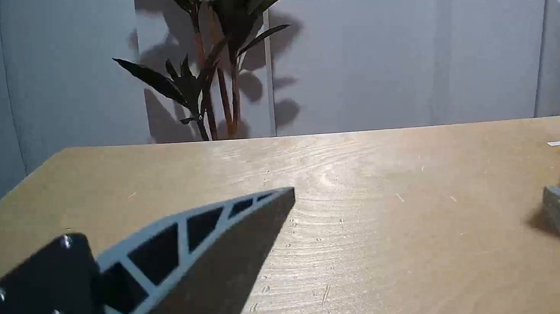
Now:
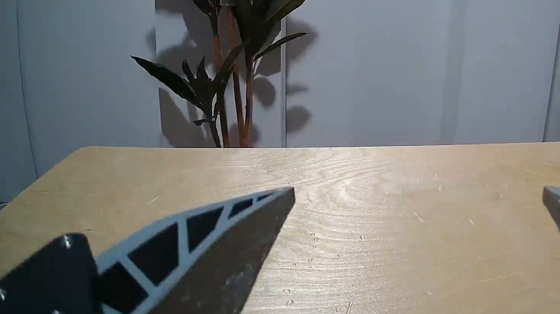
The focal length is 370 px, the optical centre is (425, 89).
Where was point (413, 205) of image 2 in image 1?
[395, 186]
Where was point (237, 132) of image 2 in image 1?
[226, 128]
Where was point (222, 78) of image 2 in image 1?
[207, 75]
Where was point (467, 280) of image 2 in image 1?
[449, 257]
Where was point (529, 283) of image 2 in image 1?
[512, 257]
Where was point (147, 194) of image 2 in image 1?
[125, 190]
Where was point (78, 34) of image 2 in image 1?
[61, 40]
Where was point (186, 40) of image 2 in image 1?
[168, 39]
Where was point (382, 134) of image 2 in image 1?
[373, 123]
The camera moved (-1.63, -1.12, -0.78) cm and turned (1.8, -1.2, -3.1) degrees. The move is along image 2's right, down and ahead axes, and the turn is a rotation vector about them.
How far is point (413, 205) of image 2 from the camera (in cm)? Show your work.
Same point in image 1: (395, 186)
Lens distortion: small
With the camera's turn undone = (395, 186) rotated by (-1.8, 1.2, 3.1) degrees = (397, 197)
Disparity in x = 397 - 413 = -16 px
Pixels from centre = 397 - 425 = -28 px
Depth = (focal length * move right - pixels from centre * move ahead) / disparity = (370 * (-1.63) - (-28) * (-0.78)) / (-16) = (-603.1 - 21.84) / (-16) = -624.94 / (-16) = 39.1 cm
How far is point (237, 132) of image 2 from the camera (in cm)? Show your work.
Same point in image 1: (226, 128)
Lens distortion: too large to triangulate
Depth by eye ~ 149.5 cm
